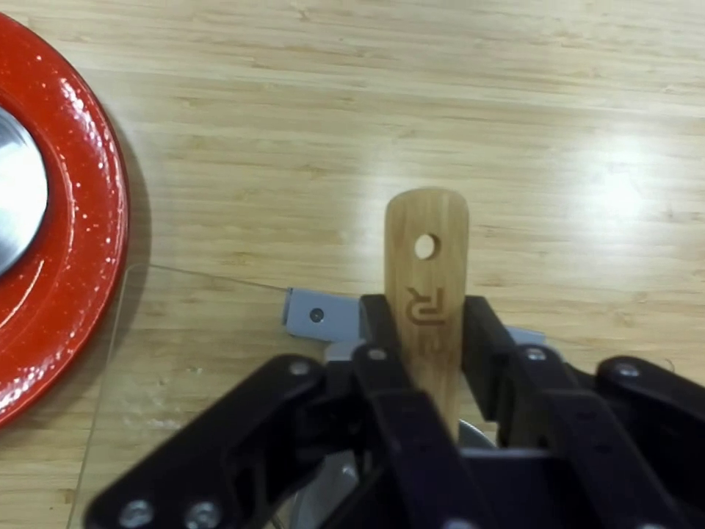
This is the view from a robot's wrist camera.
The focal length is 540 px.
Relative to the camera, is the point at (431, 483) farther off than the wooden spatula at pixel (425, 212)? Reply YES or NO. NO
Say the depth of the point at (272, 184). 32.6 centimetres
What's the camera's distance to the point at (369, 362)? 12.4 centimetres
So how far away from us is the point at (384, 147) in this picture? 34.2 centimetres
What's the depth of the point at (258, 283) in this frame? 31.4 centimetres
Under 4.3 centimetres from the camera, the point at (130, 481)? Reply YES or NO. NO
